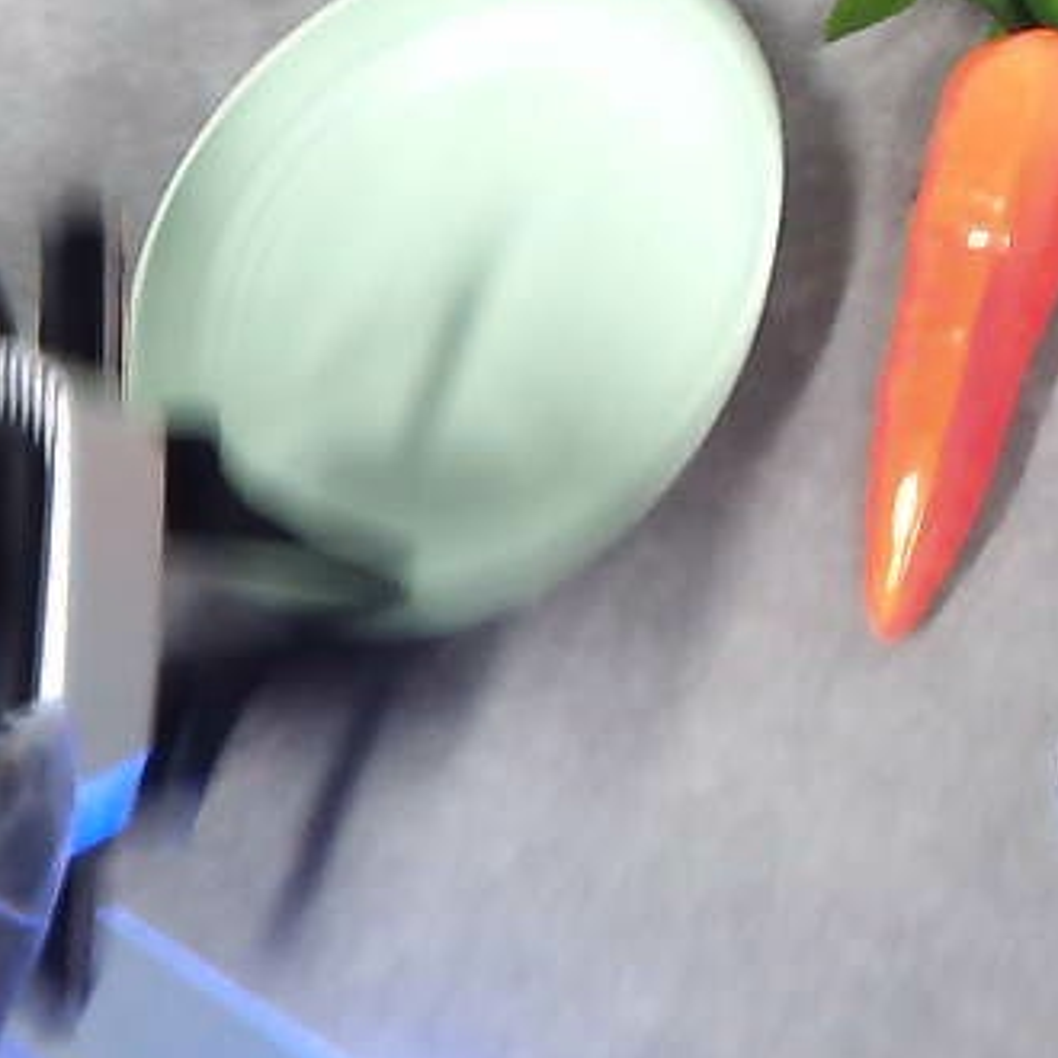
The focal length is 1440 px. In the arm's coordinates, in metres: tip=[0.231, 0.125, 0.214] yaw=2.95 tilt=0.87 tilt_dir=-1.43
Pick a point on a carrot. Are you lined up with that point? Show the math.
Carrot: pixel (976, 319)
Where the gripper would land if it went straight down: (921, 976)
Error right in the image ≈ 0.030 m
Error up in the image ≈ 0.134 m
Image right, in the arm's axes = (cos(yaw), sin(yaw)) = (cos(2.95), sin(2.95)) = (-0.982, 0.190)
Image up, in the arm's axes = (-sin(yaw), cos(yaw)) = (-0.190, -0.982)
Move = error right × image right + error up × image up = 0.030 × (-0.982, 0.190) + 0.134 × (-0.190, -0.982) = (-0.055, -0.126) m
Goal = tip + move = (0.231, 0.125) + (-0.055, -0.126) = (0.176, -0.001) m
Length of the move = √((-0.055)² + (-0.126)²) = 0.137 m
Lined up (within 0.02 m)? 0.137 ≥ 0.02, so no
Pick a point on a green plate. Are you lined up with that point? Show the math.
Green plate: pixel (492, 222)
Where the gripper would land if it went straight down: (921, 976)
Error right in the image ≈ -0.101 m
Error up in the image ≈ 0.207 m
Image right, in the arm's axes = (cos(yaw), sin(yaw)) = (cos(2.95), sin(2.95)) = (-0.982, 0.190)
Image up, in the arm's axes = (-sin(yaw), cos(yaw)) = (-0.190, -0.982)
Move = error right × image right + error up × image up = -0.101 × (-0.982, 0.190) + 0.207 × (-0.190, -0.982) = (0.060, -0.222) m
Goal = tip + move = (0.231, 0.125) + (0.060, -0.222) = (0.291, -0.097) m
Length of the move = √(0.060² + (-0.222)²) = 0.230 m
Lined up (within 0.02 m)? 0.230 ≥ 0.02, so no
